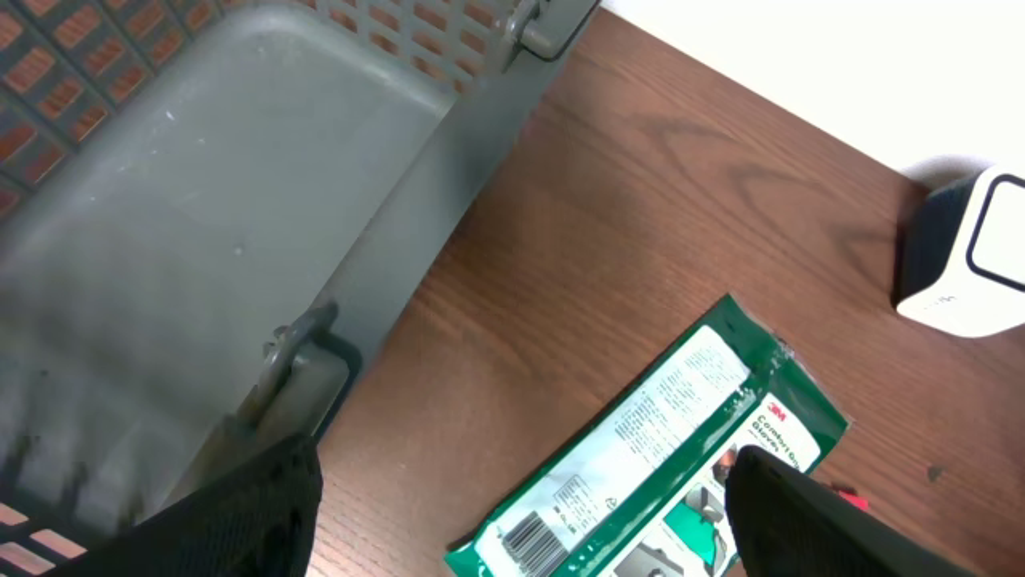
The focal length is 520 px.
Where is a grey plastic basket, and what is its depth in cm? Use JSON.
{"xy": [250, 157], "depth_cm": 37.8}
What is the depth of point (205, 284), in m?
0.352
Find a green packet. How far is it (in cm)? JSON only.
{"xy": [617, 510], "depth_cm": 35.7}
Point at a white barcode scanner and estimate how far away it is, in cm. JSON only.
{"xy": [963, 270], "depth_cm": 40.9}
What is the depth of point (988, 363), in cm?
46.4
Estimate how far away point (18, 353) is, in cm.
32.1
